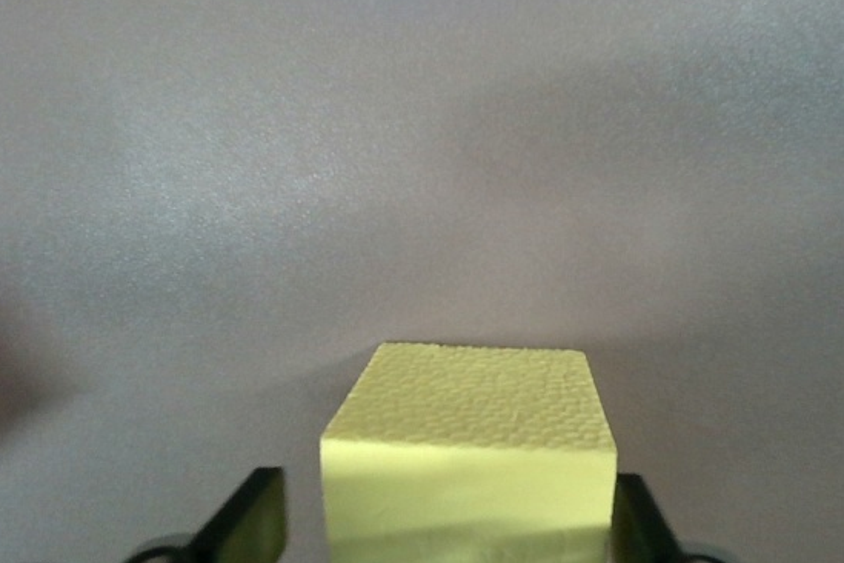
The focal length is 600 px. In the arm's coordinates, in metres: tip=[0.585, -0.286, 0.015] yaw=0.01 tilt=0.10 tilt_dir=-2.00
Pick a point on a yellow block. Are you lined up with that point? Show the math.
Yellow block: pixel (469, 459)
Going straight down, the gripper lands at: (448, 507)
Error right in the image: about 0.009 m
Error up in the image: about 0.035 m
Image right, in the arm's axes = (cos(yaw), sin(yaw)) = (cos(0.01), sin(0.01)) = (1.000, 0.010)
Image up, in the arm's axes = (-sin(yaw), cos(yaw)) = (-0.010, 1.000)
Move = error right * image right + error up * image up = 0.009 * (1.000, 0.010) + 0.035 * (-0.010, 1.000) = (0.009, 0.035) m
Target = tip + move = (0.585, -0.286) + (0.009, 0.035) = (0.594, -0.251) m
Length of the move = sqrt(0.009^2 + 0.035^2) = 0.036 m
Lined up (within 0.02 m)? 0.036 >= 0.02, so no
